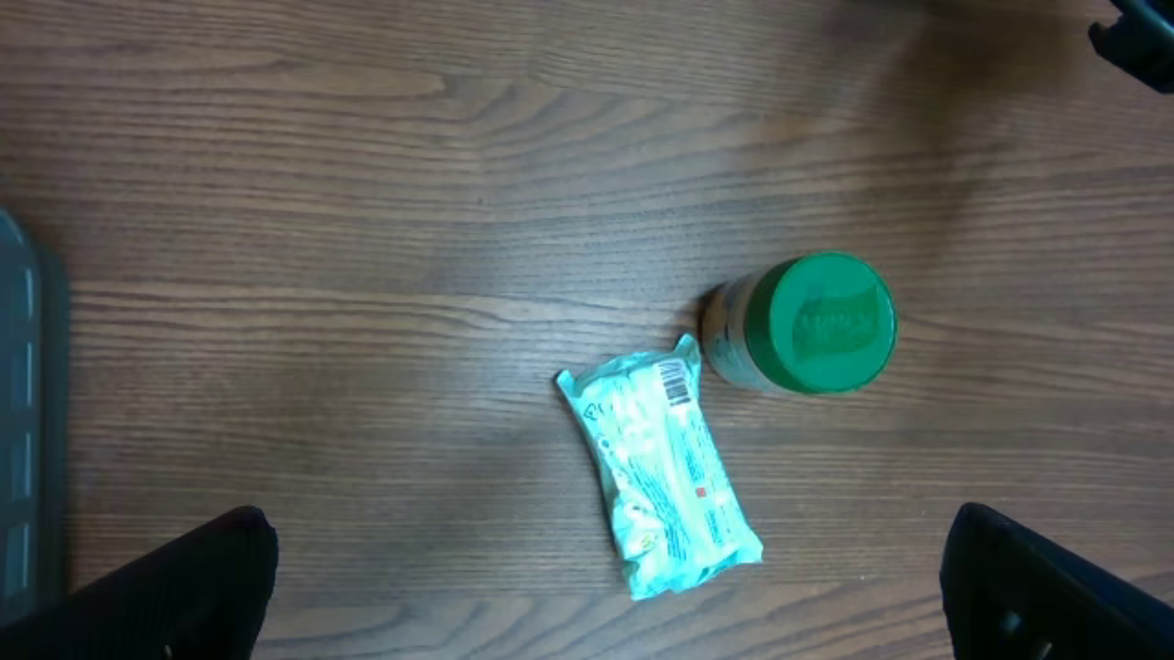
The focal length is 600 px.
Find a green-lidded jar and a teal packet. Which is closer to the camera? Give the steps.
Green-lidded jar: pixel (800, 319), depth ≈ 26.7 cm
Teal packet: pixel (683, 532), depth ≈ 30.9 cm
Depths: 26.7 < 30.9
Closer: green-lidded jar
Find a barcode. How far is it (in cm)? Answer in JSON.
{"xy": [670, 367], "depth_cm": 32.0}
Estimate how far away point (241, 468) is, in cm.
29.8
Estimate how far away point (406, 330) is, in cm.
31.7
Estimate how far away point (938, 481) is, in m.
0.371
